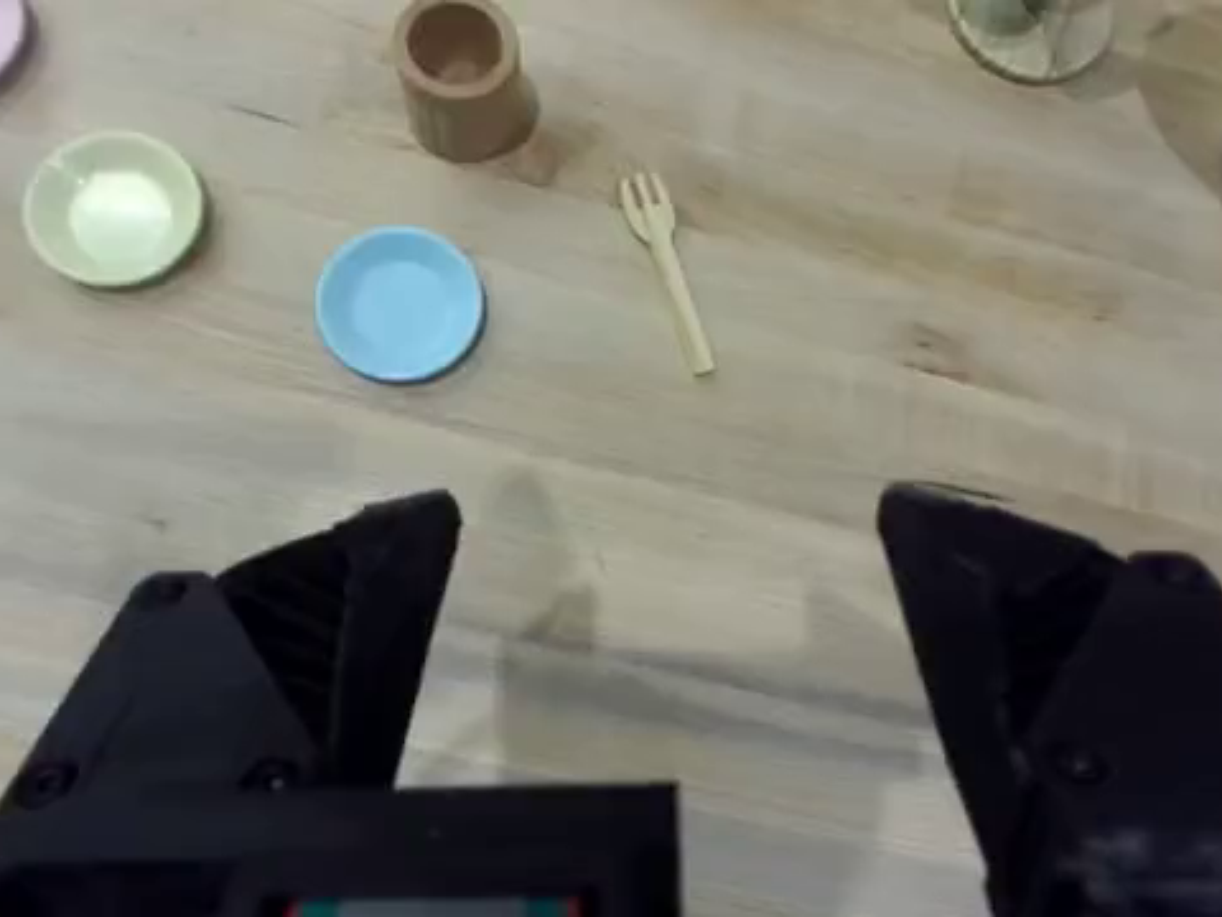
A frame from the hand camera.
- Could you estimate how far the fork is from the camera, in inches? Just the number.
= 19.1
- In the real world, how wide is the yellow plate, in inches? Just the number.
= 3.2
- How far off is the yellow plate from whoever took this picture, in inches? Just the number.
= 17.7
